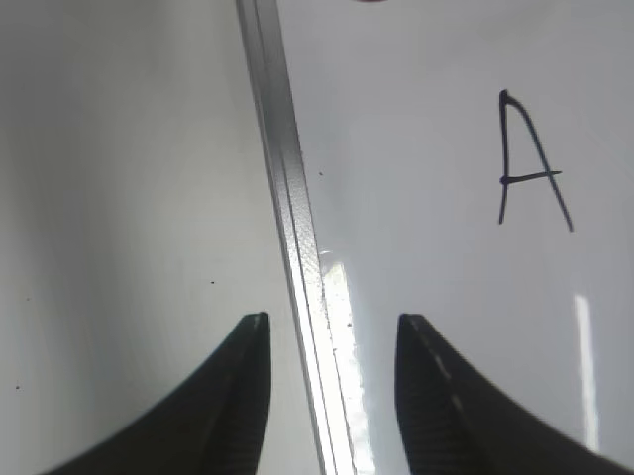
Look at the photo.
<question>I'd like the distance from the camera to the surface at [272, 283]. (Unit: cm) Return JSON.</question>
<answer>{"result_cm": 26.9}</answer>
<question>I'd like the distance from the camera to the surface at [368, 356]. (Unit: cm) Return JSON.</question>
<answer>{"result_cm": 27.9}</answer>
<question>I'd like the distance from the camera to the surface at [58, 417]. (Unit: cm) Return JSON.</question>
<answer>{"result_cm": 26.4}</answer>
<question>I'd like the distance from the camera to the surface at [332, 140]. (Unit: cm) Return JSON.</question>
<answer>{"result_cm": 25.5}</answer>
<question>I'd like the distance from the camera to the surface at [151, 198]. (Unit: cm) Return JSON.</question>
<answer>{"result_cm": 25.1}</answer>
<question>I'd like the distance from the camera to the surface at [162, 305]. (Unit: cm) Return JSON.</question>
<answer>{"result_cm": 26.2}</answer>
